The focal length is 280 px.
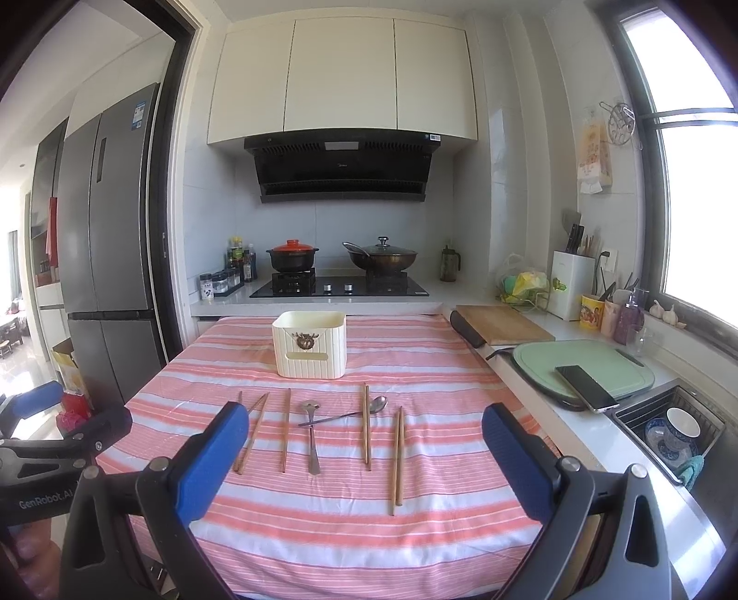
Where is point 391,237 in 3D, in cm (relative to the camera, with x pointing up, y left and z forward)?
(45.6, -15.5, 153.5)

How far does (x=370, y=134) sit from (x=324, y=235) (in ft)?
2.075

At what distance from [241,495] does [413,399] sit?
14.70 inches

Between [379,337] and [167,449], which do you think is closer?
[167,449]

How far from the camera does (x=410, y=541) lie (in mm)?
253

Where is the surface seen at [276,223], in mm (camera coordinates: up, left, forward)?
(539, 489, 1478)

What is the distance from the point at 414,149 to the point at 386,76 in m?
0.397

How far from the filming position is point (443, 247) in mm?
1556

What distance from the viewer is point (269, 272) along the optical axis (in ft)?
5.108

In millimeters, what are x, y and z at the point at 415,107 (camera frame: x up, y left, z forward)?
(939, -228, 985)

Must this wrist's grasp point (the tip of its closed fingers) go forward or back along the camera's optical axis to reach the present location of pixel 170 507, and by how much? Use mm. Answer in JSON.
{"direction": "back", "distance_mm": 80}

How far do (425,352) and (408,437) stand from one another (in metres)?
0.340

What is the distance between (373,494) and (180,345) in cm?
102.6

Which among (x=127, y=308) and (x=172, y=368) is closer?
(x=172, y=368)

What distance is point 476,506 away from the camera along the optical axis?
29.5 centimetres

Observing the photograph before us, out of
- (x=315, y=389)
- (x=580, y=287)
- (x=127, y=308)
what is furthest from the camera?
(x=127, y=308)

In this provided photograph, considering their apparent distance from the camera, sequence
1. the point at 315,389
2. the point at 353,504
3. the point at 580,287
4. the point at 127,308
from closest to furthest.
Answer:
the point at 353,504
the point at 315,389
the point at 580,287
the point at 127,308

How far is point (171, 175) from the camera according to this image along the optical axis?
0.785 meters

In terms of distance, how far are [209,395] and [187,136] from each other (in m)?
1.015

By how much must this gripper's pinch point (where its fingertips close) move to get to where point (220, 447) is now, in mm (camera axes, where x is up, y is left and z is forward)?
(-9, 53, -44)

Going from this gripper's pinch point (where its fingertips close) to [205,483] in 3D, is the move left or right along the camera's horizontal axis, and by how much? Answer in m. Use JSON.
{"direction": "left", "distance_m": 0.052}

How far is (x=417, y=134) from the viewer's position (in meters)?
1.038

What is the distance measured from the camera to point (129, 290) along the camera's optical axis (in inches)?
36.22

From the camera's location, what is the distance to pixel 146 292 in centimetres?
92.8

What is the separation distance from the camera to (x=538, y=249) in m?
0.987

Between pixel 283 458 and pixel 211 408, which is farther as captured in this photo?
pixel 211 408

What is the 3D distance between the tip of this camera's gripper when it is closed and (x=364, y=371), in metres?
0.544
